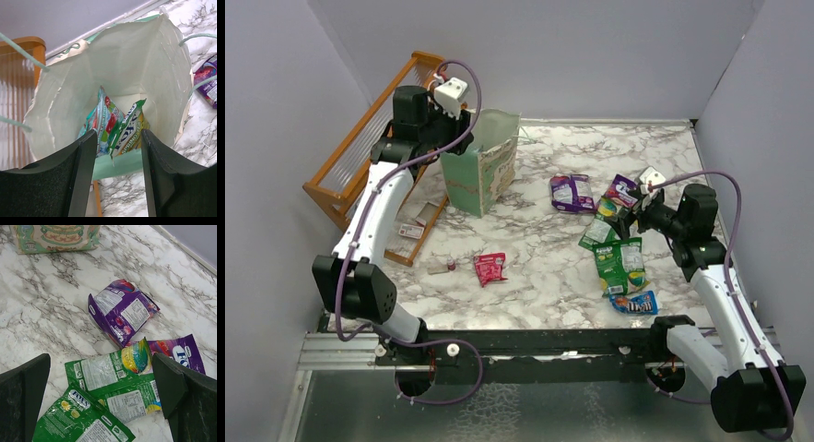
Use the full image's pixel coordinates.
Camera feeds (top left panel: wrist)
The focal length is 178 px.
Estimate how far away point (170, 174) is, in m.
0.054
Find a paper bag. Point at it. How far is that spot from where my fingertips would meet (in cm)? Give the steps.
Where the fingertips would meet: at (118, 132), depth ≈ 14.9 cm
Paper bag: at (131, 58), depth ≈ 30.4 cm
Ahead = object depth - fingertip depth = 30.4 - 14.9 = 15.5 cm
Right of the fingertips ≈ 1.3 cm
Down from the fingertips ≈ -10.8 cm
Total distance = √(ahead² + right² + down²) = √(15.5² + 1.3² + (-10.8)²) = 18.9 cm
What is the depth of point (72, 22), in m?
0.468
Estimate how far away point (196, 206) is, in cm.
4.2
